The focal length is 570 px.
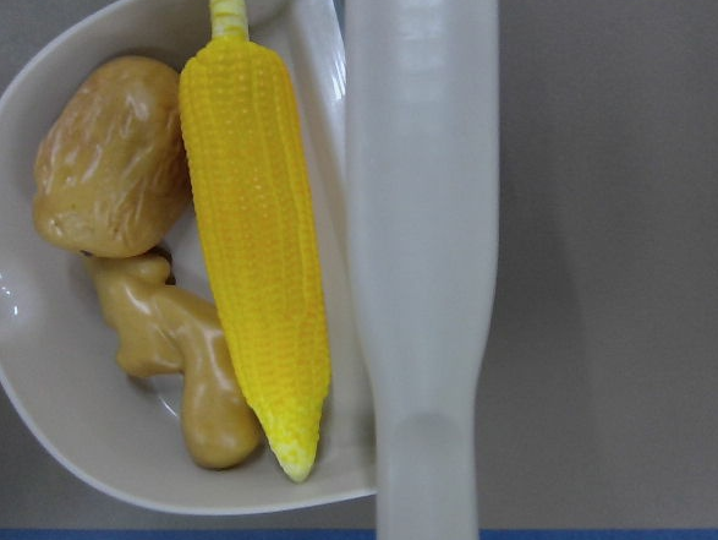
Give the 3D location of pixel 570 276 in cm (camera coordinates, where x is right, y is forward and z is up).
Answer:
(10.8, 28.7, -0.3)

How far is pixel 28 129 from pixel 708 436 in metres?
0.34

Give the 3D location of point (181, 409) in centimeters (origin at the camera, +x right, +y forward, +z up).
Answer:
(-7.9, 25.4, -6.2)

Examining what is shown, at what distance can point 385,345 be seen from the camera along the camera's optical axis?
0.13 meters

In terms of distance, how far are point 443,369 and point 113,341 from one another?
0.660ft

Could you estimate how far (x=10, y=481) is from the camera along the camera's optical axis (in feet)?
1.26

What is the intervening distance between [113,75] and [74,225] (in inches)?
2.54

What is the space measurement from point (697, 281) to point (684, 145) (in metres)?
0.07

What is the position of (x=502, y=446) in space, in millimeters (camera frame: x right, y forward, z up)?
(76, 299, -94)

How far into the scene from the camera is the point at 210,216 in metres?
0.23

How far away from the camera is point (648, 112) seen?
0.28 meters

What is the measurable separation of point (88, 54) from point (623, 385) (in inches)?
11.52

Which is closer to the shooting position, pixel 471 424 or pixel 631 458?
pixel 471 424

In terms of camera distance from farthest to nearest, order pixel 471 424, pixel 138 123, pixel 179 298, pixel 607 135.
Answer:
pixel 607 135 → pixel 179 298 → pixel 138 123 → pixel 471 424

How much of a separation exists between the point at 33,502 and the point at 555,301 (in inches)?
14.01

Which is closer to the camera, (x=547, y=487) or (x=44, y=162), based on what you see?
(x=44, y=162)

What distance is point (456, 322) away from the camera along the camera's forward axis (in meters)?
0.13

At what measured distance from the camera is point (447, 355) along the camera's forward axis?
0.13 m

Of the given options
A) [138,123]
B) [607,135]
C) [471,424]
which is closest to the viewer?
[471,424]

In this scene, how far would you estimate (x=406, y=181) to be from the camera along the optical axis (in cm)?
13.0

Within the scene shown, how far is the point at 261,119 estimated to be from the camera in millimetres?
227

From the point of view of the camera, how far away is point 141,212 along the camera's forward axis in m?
0.24

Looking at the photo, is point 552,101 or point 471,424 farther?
point 552,101
